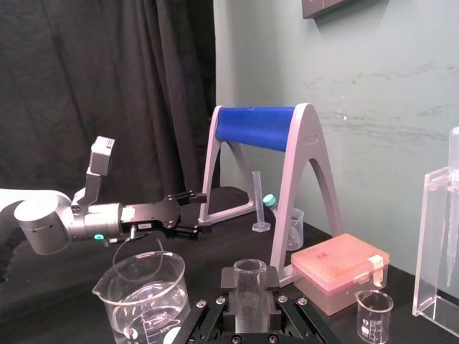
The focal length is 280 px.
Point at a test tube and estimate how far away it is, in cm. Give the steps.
Pixel: (260, 226)
Endpoints: (260, 179), (261, 231)
Size in the image = √((261 − 260)² + (231 − 179)²) = 52 px
Physical size ≈ 11.7 cm
Depth = focal length × physical size ÷ size in the image = 280 × 11.7 ÷ 52 = 63.0 cm
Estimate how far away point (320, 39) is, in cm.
81.7
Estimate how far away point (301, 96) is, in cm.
93.7
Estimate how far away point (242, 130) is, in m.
0.543
